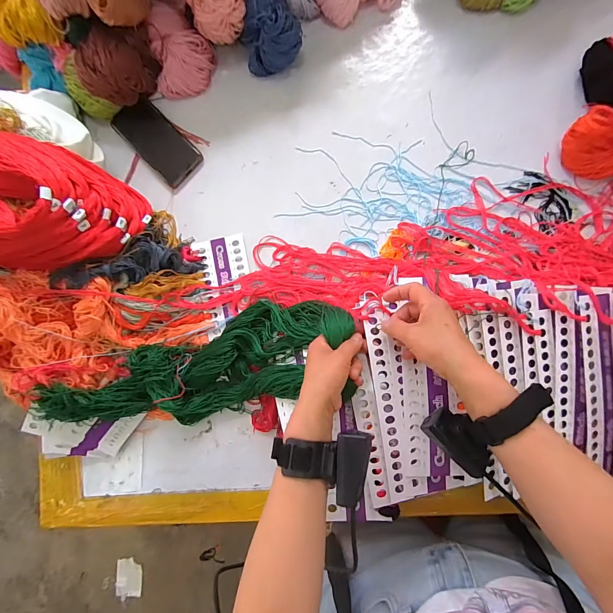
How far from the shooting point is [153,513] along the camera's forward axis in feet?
1.772

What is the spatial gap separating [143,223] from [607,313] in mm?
644

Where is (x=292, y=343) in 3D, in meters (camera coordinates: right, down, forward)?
(-0.019, 0.053, 0.465)

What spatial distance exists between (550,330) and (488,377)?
0.457ft

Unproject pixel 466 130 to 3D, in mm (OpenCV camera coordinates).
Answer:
(246, -268, 503)

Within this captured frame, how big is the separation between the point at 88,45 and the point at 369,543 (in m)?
0.869

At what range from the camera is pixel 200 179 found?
571mm

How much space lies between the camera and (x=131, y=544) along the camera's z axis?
4.020 feet

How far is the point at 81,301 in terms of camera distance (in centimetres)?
48.7

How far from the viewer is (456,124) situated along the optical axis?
50.7 centimetres

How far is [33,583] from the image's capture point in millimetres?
1281

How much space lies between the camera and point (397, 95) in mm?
528

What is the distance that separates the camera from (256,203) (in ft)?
1.801

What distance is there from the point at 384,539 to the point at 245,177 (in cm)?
62.6

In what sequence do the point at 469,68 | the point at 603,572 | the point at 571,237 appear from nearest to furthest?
the point at 603,572 → the point at 571,237 → the point at 469,68

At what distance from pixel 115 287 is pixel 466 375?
19.29 inches

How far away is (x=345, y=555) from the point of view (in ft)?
1.538

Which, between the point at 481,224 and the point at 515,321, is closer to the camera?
the point at 515,321

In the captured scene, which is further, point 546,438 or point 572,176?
point 572,176

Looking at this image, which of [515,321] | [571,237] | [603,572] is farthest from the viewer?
[571,237]

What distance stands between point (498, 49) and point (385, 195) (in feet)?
0.929

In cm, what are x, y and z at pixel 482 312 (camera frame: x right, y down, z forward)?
(20.1, 0.7, 36.1)

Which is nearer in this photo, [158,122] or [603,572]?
[603,572]
